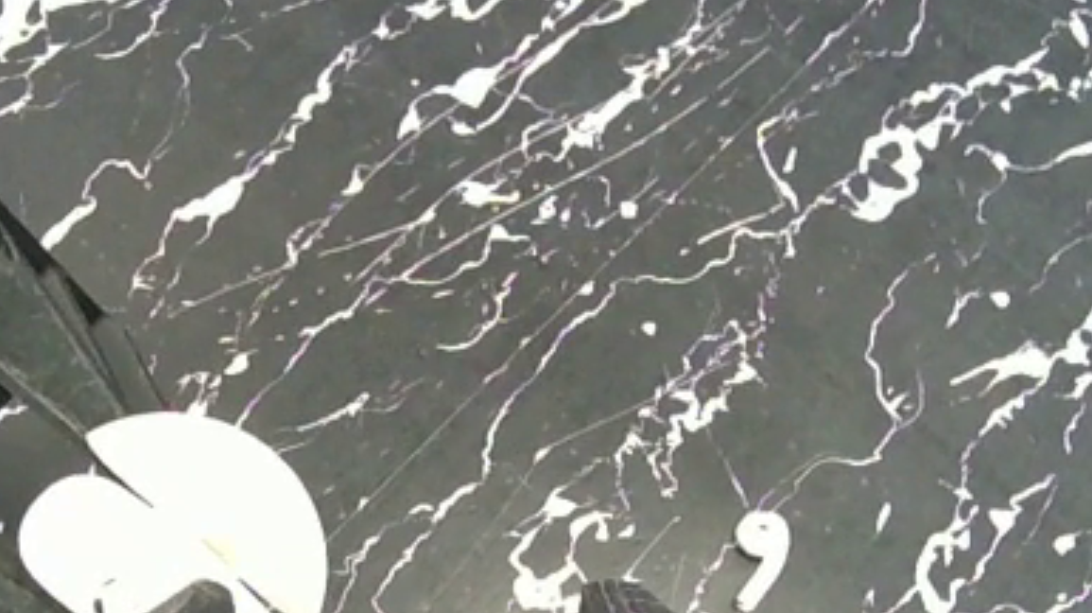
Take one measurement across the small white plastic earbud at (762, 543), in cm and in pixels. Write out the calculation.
Actual span ≈ 2.8 cm
Edge pixels: (762, 512), (762, 597)
Span in pixels = 597 - 512 = 85 px
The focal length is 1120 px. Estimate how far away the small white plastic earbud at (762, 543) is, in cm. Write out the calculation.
Distance = focal length × actual span / span in pixels = 1120 × 2.8 / 85 = 36.9 cm
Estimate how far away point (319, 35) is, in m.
0.443
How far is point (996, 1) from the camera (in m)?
0.437
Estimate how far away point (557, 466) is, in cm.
38.2
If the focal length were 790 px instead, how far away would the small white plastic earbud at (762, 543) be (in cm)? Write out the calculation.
Distance = focal length × actual span / span in pixels = 790 × 2.8 / 85 = 26.0 cm
